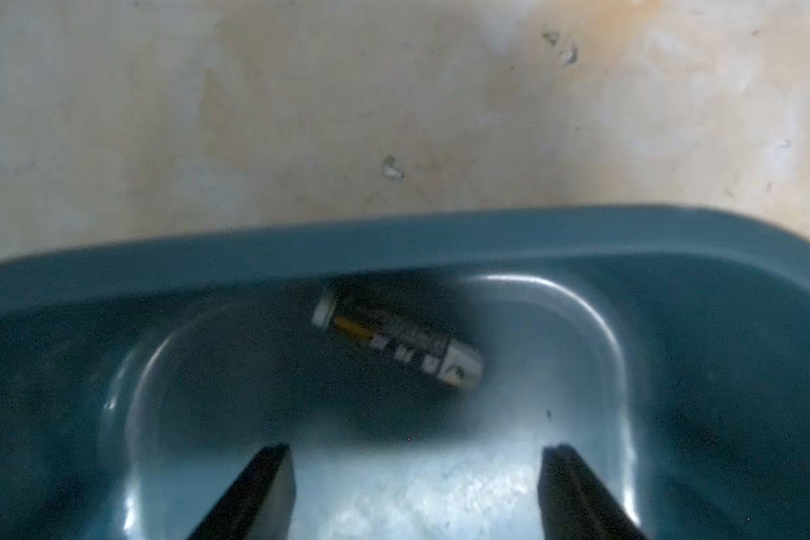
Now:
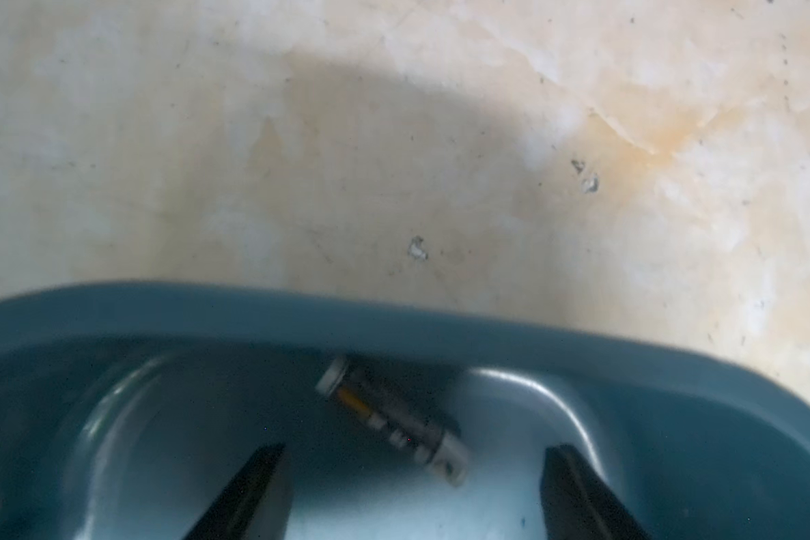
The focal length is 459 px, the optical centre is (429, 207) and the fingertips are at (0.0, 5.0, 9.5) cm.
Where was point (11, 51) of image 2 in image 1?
out of view
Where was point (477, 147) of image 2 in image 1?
[434, 46]
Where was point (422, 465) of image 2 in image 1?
[433, 375]
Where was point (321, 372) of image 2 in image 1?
[313, 306]
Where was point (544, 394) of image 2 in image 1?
[550, 287]
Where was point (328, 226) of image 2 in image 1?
[295, 166]
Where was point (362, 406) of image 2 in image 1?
[362, 330]
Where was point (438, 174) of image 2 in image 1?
[397, 85]
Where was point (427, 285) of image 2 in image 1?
[408, 204]
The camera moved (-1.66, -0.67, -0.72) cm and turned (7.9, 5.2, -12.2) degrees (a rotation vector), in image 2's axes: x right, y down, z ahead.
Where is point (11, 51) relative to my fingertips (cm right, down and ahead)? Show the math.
Same point in image 1: out of view, so can't triangulate
Depth by eye ≈ 11.0 cm
Right of the camera ≈ -10.0 cm
Down from the camera ≈ -3.5 cm
Offset = (right, down, depth) - fingertips = (-10.0, -3.5, 11.0) - (0.0, 5.0, 9.5) = (-10.0, -8.5, 1.5) cm
Between the fingers? no
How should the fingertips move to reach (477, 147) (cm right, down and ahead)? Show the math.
Same point in image 1: (434, 46)
Lens distortion: small
With the camera's turn undone = (434, 46) rotated by (-7.9, -5.2, 12.2) degrees = (419, 114)
Disparity in x = 419 - 477 = -58 px
Pixels from centre = 419 - 429 = -10 px
Depth = (focal length × move right - pixels from centre × move ahead) / disparity = (459 × (-1.66) - (-10) × (-0.72)) / (-58) = (-761.94 - 7.2) / (-58) = -769.14 / (-58) = 13.3 cm
Right of the camera = (x - centre x) × depth / focal length = (477 - 429) × 13.3 / 459 = 1.4 cm
Down from the camera = (y - centre y) × depth / focal length = (147 - 207) × 13.3 / 459 = -1.7 cm
Offset = (right, down, depth) - fingertips = (1.4, -1.7, 13.3) - (0.0, 5.0, 9.5) = (1.4, -6.7, 3.8) cm
Between the fingers? no
